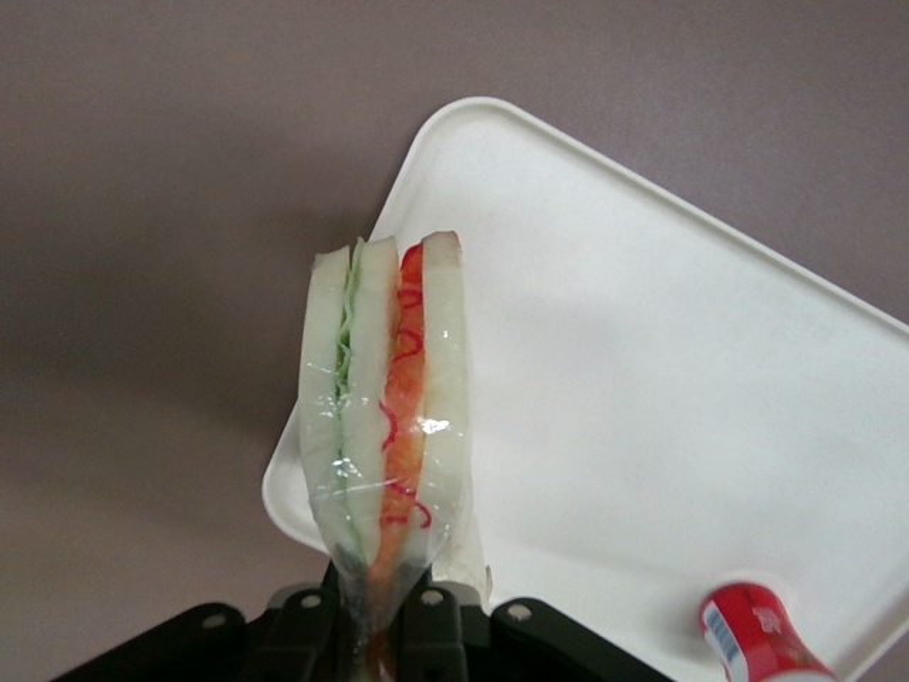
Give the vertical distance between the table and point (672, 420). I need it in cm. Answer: 0.0 centimetres
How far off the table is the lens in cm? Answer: 28.4 centimetres
